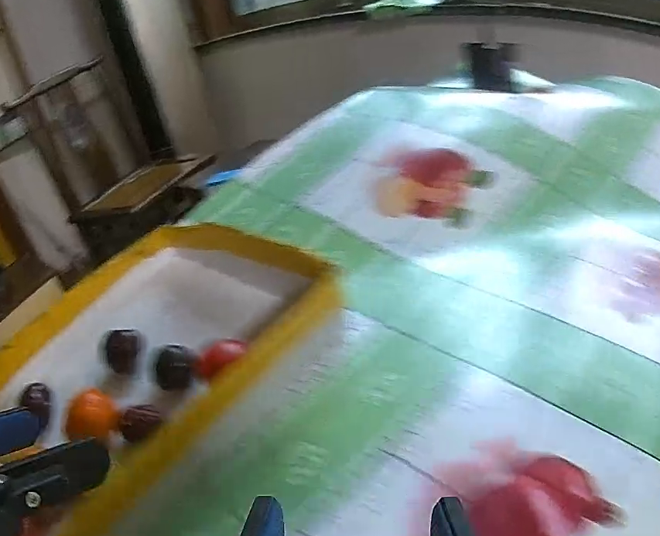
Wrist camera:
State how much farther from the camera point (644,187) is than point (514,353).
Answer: 11.2 cm
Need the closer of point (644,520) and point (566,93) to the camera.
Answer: point (644,520)
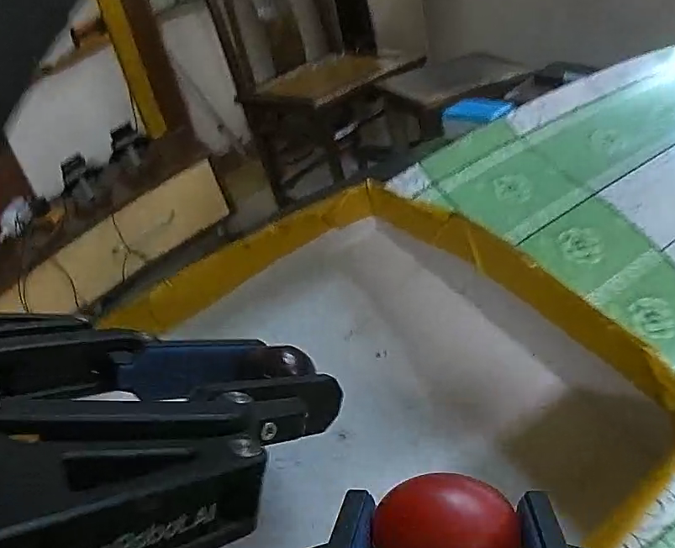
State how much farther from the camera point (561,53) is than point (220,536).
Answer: 133.8 cm
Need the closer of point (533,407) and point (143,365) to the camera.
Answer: point (143,365)
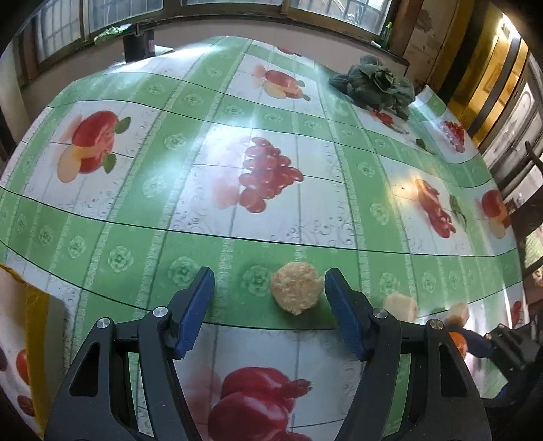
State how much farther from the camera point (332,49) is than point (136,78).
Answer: 63.1 cm
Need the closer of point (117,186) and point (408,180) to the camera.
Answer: point (117,186)
